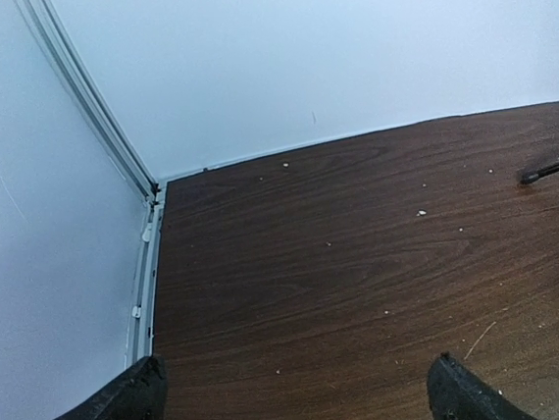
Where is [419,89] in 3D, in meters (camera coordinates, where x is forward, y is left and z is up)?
(0.465, -0.219, 0.190)

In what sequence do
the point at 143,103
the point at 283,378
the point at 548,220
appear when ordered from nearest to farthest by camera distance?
1. the point at 283,378
2. the point at 548,220
3. the point at 143,103

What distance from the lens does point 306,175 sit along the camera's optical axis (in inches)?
18.79

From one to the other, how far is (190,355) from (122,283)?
0.16 metres

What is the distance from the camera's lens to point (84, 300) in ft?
1.11

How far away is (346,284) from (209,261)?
0.18 meters

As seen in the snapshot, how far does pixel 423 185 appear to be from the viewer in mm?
420

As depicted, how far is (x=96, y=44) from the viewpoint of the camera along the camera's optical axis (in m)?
0.36

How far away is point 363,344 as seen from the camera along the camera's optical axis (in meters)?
0.31

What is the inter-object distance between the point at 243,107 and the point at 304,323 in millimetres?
314

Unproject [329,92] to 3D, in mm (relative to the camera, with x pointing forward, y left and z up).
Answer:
(465, -73, 174)

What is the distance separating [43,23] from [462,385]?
51.3 cm

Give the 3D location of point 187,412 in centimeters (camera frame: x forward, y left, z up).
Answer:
(30.0, 10.0, -21.7)

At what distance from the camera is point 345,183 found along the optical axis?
0.45 meters

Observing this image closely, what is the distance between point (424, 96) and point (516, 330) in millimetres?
373

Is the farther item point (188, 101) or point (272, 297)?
point (188, 101)

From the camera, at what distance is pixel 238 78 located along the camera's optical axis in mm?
436

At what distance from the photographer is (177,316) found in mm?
377

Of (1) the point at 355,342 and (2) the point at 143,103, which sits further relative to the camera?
(2) the point at 143,103

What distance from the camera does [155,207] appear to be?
514 mm

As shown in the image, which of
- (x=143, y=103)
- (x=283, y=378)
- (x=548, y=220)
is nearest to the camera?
(x=283, y=378)

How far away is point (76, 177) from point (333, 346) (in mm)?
374

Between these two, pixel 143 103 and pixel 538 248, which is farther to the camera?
pixel 143 103
